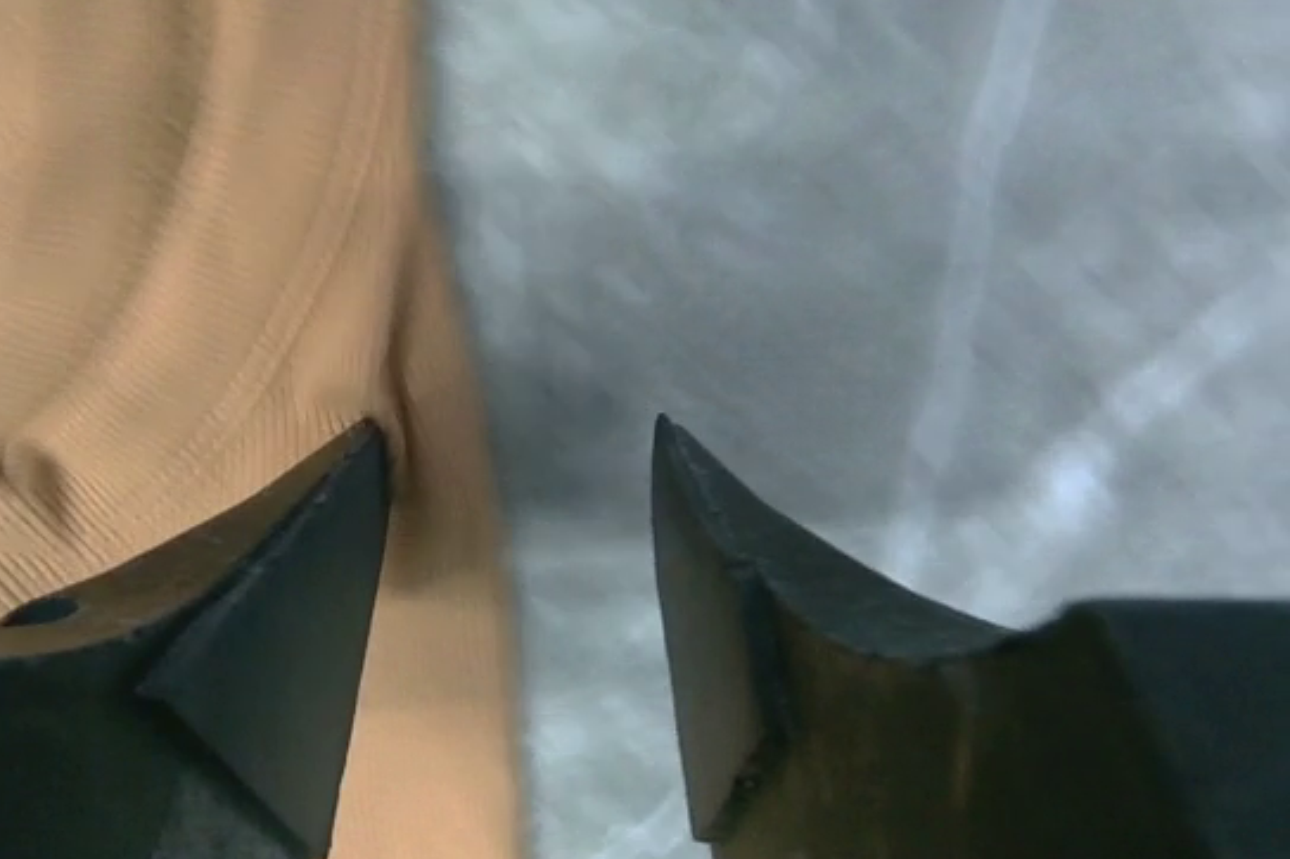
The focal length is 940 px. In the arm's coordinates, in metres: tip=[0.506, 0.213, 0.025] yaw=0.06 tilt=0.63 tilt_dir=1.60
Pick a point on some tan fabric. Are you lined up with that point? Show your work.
Tan fabric: pixel (107, 252)
Spot straight below the gripper: (517, 434)
Gap right in the image ≈ -0.065 m
Gap up in the image ≈ 0.031 m
Image right, in the arm's axes = (cos(yaw), sin(yaw)) = (cos(0.06), sin(0.06)) = (0.998, 0.060)
Image up, in the arm's axes = (-sin(yaw), cos(yaw)) = (-0.060, 0.998)
Move = gap right * image right + gap up * image up = -0.065 * (0.998, 0.060) + 0.031 * (-0.060, 0.998) = (-0.067, 0.027) m
Goal = tip + move = (0.506, 0.213) + (-0.067, 0.027) = (0.439, 0.240) m
Length of the move = sqrt((-0.067)^2 + 0.027^2) = 0.072 m
Lined up (within 0.02 m)? 0.072 >= 0.02, so no
